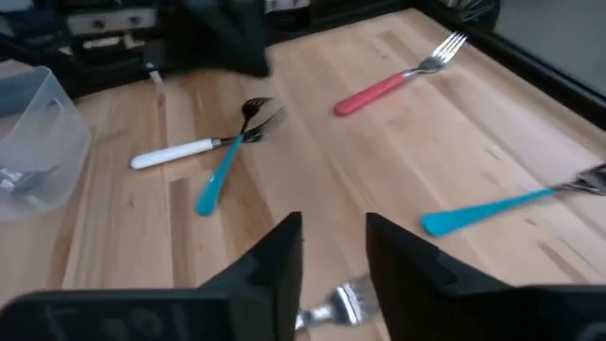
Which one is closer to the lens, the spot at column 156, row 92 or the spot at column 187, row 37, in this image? the spot at column 187, row 37
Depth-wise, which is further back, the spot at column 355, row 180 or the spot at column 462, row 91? the spot at column 462, row 91
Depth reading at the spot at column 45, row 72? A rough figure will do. about 13 inches
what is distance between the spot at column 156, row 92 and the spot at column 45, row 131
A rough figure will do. about 6 inches
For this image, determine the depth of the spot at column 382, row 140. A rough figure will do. about 12 inches
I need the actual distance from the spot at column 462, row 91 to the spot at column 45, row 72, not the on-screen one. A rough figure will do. about 18 inches
